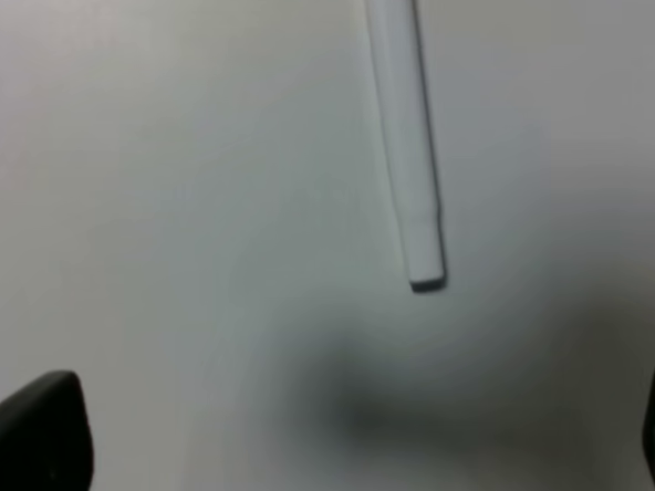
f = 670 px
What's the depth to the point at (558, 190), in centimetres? about 25.3 centimetres
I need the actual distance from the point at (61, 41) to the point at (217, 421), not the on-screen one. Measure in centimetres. about 15.2 centimetres
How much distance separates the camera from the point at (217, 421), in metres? about 0.265 metres
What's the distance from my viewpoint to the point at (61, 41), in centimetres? about 24.2 centimetres
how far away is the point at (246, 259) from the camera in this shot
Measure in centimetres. about 25.5 centimetres
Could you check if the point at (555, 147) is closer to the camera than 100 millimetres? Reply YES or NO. NO
